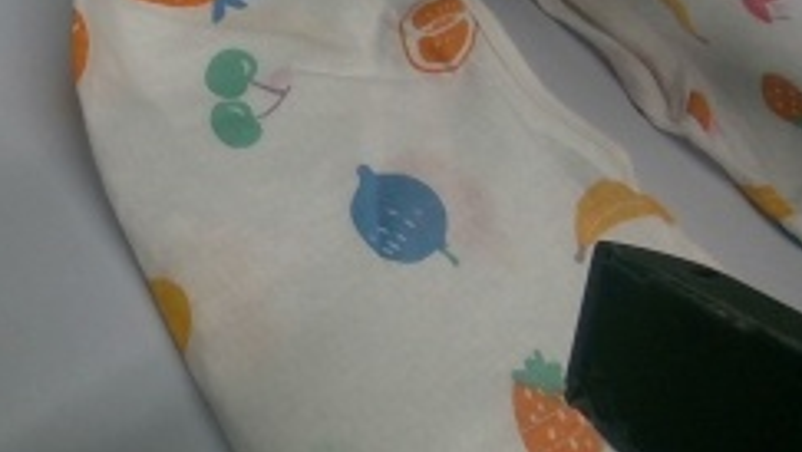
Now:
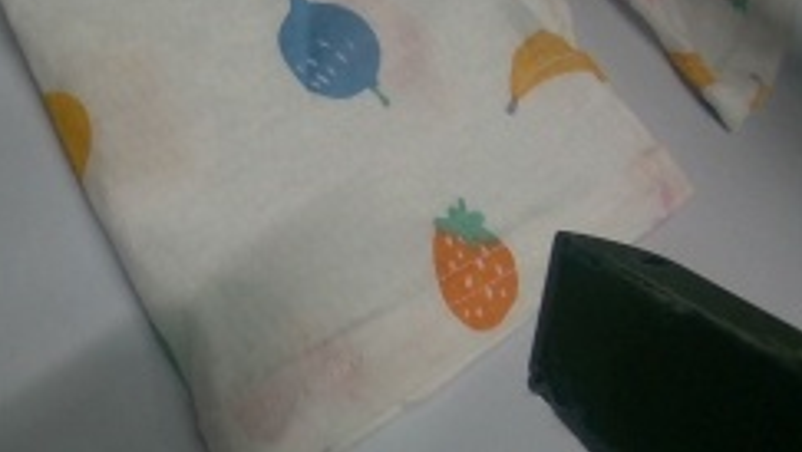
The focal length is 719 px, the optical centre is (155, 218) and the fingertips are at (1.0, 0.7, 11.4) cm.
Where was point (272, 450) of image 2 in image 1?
out of view
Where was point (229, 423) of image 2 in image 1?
out of view
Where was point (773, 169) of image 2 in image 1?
out of view
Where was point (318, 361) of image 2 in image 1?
out of view
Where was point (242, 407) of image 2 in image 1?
out of view
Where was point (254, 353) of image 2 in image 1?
out of view
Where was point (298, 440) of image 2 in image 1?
out of view
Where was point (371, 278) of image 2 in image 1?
[454, 434]
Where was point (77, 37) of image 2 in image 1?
[175, 229]
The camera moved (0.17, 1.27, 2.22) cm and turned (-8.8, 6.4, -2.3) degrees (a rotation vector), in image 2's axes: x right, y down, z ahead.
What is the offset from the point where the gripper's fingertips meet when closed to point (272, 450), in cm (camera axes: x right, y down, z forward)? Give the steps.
Same point in image 1: out of view, so can't triangulate
Estimated depth: about 11.9 cm
Right of the camera = (x - centre x) * depth / focal length = (272 - 155) * 11.9 / 719 = 1.9 cm
Down from the camera = (y - centre y) * depth / focal length = (450 - 218) * 11.9 / 719 = 3.8 cm
From the fingertips = (right, down, depth) - fingertips = (1.9, 3.8, 11.9) - (1.0, 0.7, 11.4) = (0.9, 3.1, 0.5) cm
Between the fingers? no
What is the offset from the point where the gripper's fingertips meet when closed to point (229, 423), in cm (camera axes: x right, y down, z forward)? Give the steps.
Same point in image 1: out of view, so can't triangulate
Estimated depth: about 11.9 cm
Right of the camera = (x - centre x) * depth / focal length = (229 - 155) * 11.9 / 719 = 1.2 cm
Down from the camera = (y - centre y) * depth / focal length = (423 - 218) * 11.9 / 719 = 3.4 cm
From the fingertips = (right, down, depth) - fingertips = (1.2, 3.4, 11.9) - (1.0, 0.7, 11.4) = (0.2, 2.7, 0.5) cm
Between the fingers? no
